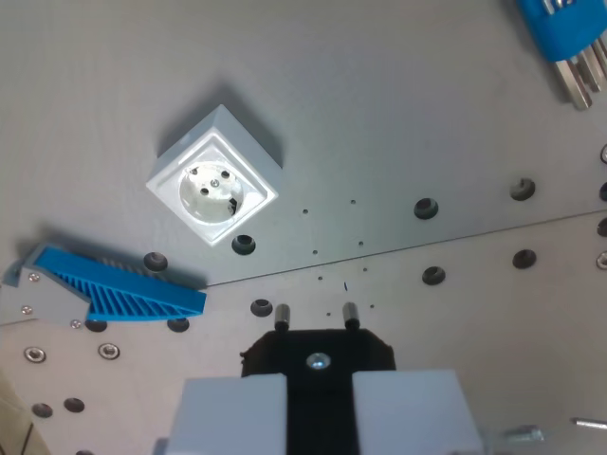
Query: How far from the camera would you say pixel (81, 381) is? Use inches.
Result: 20.1 in.
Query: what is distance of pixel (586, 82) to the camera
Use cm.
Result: 37.4 cm.
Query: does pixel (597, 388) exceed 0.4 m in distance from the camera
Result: Yes.
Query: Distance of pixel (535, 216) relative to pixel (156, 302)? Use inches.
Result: 11.4 in.
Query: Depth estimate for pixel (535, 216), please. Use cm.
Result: 43.4 cm.
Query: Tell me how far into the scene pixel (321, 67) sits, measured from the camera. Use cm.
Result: 37.5 cm.
